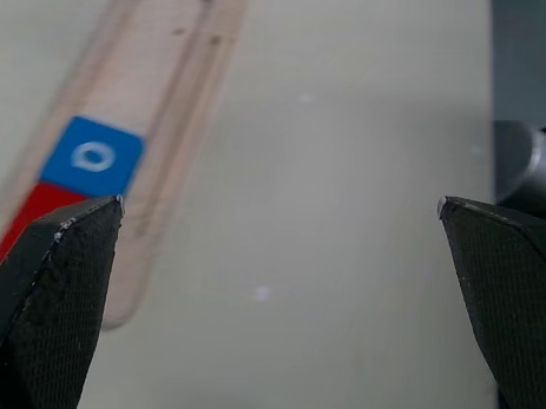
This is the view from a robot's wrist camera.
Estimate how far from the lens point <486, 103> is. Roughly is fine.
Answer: About 24 centimetres
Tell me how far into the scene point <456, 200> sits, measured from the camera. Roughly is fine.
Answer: About 10 centimetres
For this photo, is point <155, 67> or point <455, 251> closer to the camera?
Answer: Point <455, 251>
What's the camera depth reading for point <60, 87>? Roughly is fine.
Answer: About 19 centimetres
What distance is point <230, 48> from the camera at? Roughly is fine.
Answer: About 21 centimetres
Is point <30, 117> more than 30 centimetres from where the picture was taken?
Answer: No
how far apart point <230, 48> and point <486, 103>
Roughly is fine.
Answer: About 13 centimetres
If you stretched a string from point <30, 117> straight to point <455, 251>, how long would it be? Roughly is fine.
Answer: About 16 centimetres
